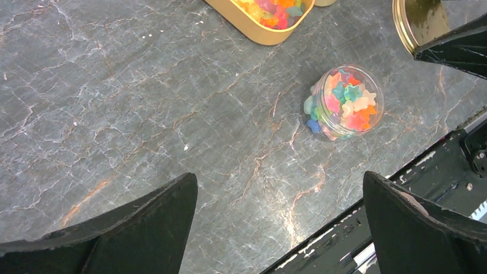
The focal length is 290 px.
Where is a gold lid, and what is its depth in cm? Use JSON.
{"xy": [420, 15], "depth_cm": 28.7}
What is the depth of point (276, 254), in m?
0.326
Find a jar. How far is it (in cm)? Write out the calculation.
Position in the image: (343, 105)
Edges: (304, 110), (382, 94)
Apparent span = √((382 - 304)² + (110 - 94)²) = 80 px
Real span ≈ 9.5 cm
Depth = focal length · real span / apparent span = 290 · 9.5 / 80 = 34.4 cm
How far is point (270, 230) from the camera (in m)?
0.328
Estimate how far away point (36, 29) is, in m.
0.282
